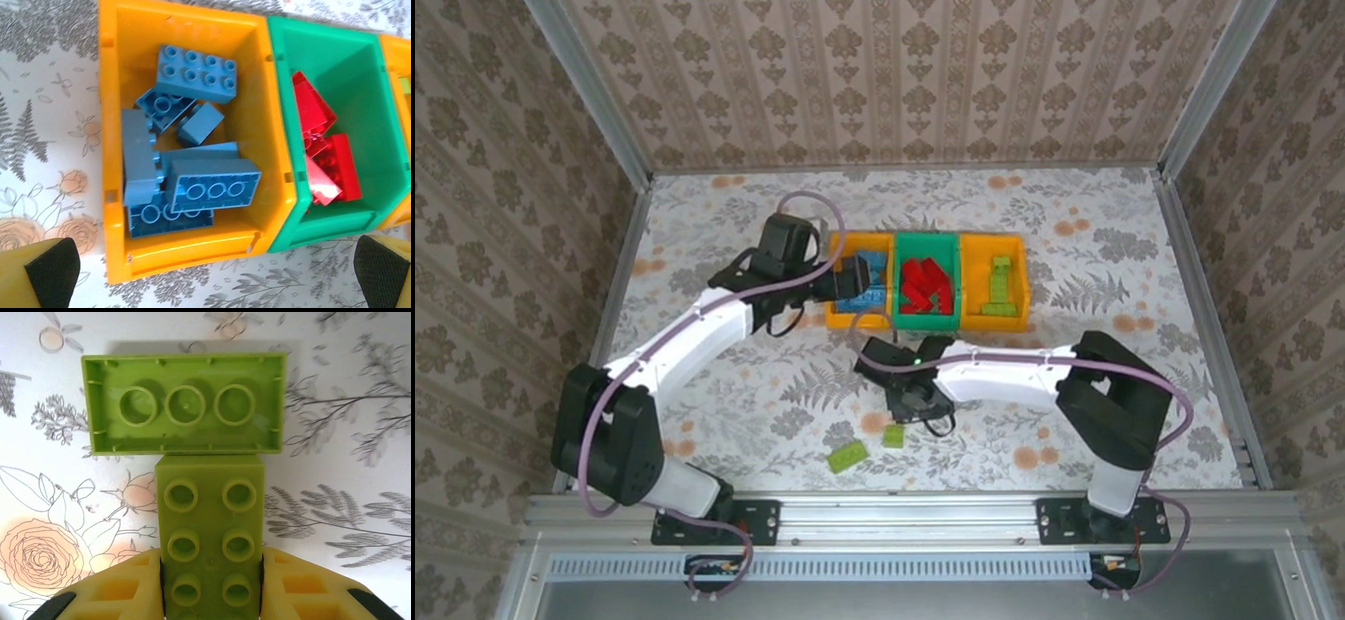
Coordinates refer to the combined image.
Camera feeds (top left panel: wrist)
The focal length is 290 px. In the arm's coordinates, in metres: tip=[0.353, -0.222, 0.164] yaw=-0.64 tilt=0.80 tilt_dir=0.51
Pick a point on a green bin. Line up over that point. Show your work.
Green bin: at (384, 116)
Where the gripper would land: (152, 236)
Error right in the picture ≈ 0.190 m
Error up in the picture ≈ 0.097 m
Picture right, in the arm's axes = (cos(yaw), sin(yaw)) = (cos(-0.64), sin(-0.64)) = (0.802, -0.597)
Picture up, in the arm's axes = (-sin(yaw), cos(yaw)) = (0.597, 0.802)
Move = error right × picture right + error up × picture up = 0.190 × (0.802, -0.597) + 0.097 × (0.597, 0.802) = (0.210, -0.036) m
Goal = tip + move = (0.353, -0.222) + (0.210, -0.036) = (0.563, -0.258) m
Distance to move = √(0.210² + (-0.036)²) = 0.213 m
Already lined up (within 0.02 m)? 0.213 ≥ 0.02, so no
